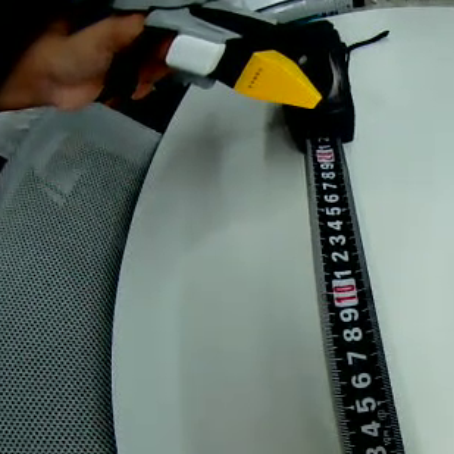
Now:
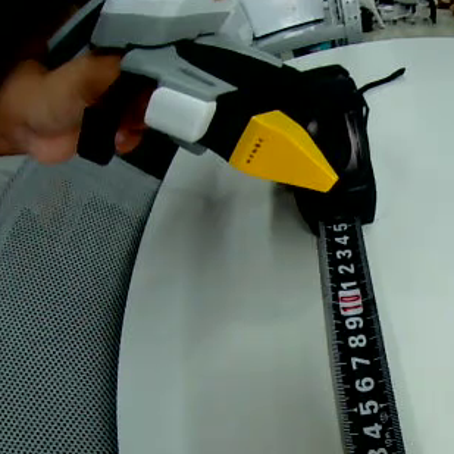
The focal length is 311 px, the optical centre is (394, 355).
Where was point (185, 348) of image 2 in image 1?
[181, 254]
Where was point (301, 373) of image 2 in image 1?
[283, 259]
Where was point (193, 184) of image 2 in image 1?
[193, 130]
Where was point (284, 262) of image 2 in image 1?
[274, 177]
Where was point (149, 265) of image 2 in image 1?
[150, 197]
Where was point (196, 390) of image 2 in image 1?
[187, 286]
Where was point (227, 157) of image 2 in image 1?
[232, 85]
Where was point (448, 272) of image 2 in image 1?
[417, 179]
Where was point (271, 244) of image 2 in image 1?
[263, 166]
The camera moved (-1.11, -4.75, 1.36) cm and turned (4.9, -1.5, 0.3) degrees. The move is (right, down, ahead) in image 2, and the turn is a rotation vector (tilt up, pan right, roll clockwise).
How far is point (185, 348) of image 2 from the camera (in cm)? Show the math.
Match in image 1: (181, 254)
Lens distortion: too large to triangulate
Depth ≈ 15.6 cm
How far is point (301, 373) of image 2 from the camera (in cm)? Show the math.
Match in image 1: (283, 259)
Lens distortion: too large to triangulate
Depth ≈ 14.7 cm
